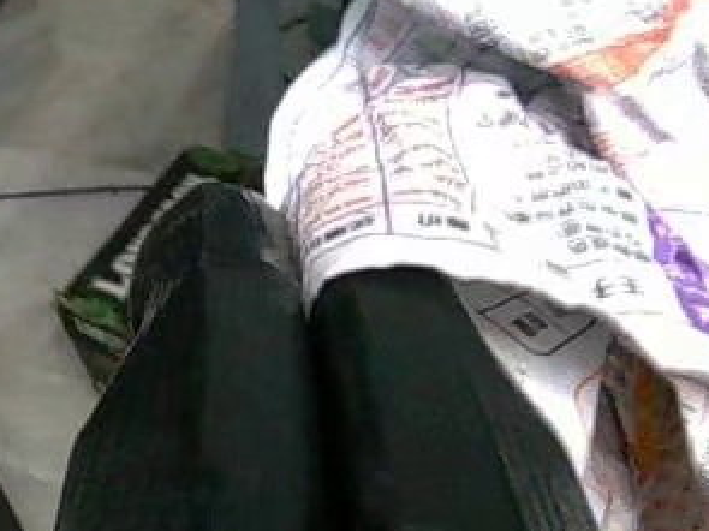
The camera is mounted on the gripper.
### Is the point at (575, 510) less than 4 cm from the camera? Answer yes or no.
no

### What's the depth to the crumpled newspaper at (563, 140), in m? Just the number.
0.11

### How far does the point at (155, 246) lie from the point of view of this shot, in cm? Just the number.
8

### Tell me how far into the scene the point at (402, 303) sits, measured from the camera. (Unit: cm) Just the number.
7

